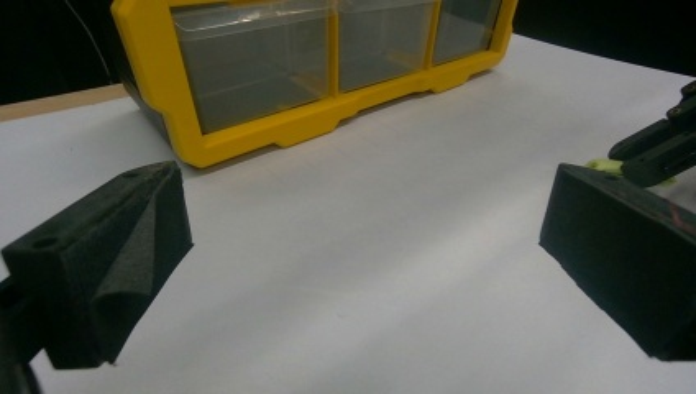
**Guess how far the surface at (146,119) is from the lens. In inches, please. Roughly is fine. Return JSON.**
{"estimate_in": 13}

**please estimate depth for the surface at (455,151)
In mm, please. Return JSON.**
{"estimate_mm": 299}

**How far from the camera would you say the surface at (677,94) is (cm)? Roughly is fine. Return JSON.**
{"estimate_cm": 42}

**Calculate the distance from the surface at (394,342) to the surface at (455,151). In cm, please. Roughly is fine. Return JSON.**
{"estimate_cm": 18}

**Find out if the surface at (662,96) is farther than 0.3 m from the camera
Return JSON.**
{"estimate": true}

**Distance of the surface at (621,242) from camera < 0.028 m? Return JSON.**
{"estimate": false}

